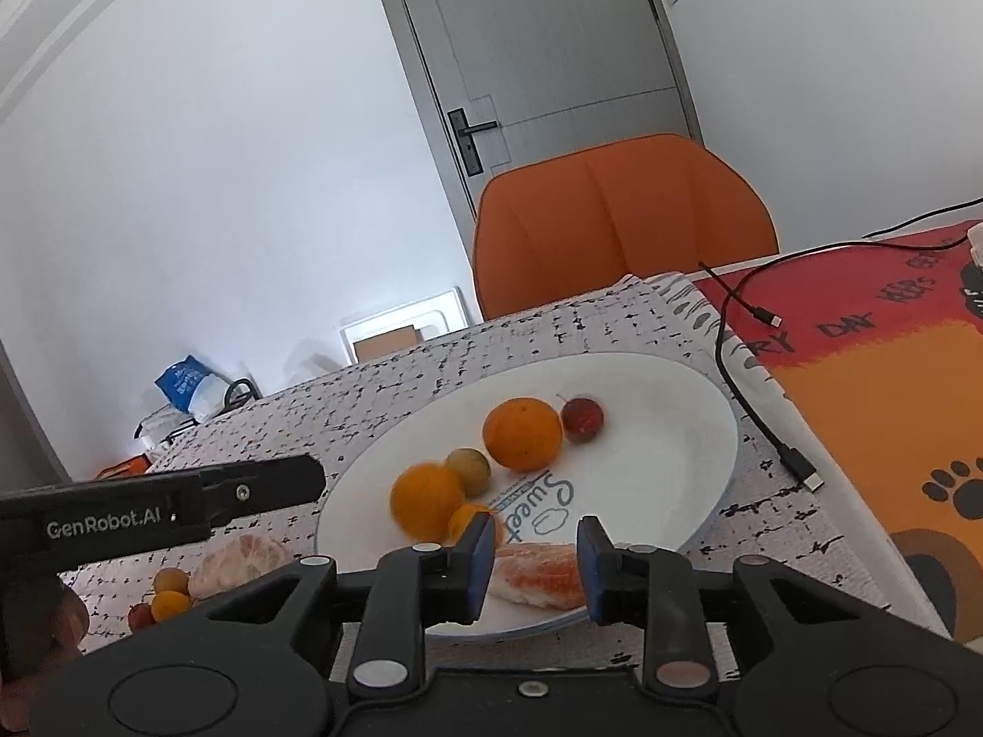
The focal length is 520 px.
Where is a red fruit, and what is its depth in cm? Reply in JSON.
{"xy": [581, 418], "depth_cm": 27.9}
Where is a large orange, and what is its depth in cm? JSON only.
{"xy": [520, 430], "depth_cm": 26.7}
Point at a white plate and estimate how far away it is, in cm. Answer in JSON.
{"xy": [655, 474], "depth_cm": 23.8}
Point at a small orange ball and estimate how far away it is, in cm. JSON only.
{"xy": [167, 599], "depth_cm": 24.1}
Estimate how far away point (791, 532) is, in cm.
18.9
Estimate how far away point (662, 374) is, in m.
0.271
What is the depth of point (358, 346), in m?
1.805
